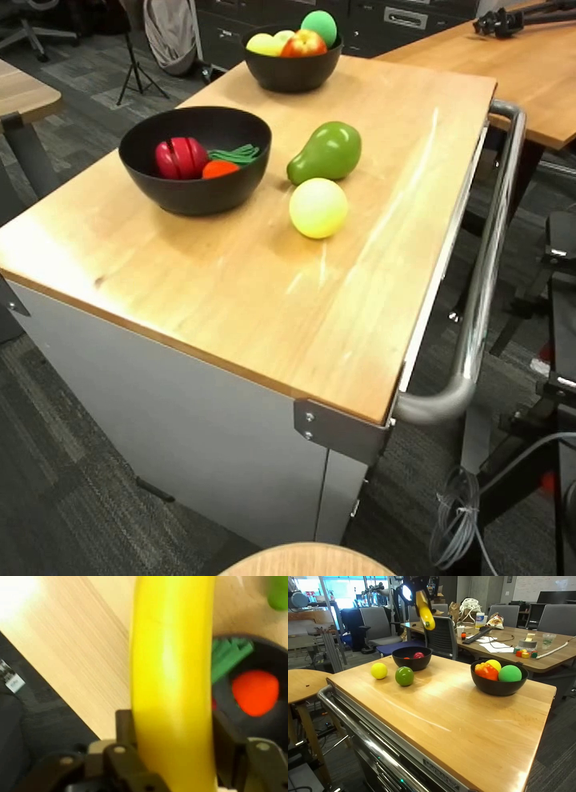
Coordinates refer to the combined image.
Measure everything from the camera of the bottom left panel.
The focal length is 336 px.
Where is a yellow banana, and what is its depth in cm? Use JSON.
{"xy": [174, 649], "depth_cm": 14.0}
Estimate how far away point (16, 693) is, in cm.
150.6
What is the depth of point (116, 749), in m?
0.126
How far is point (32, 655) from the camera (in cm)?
40.8
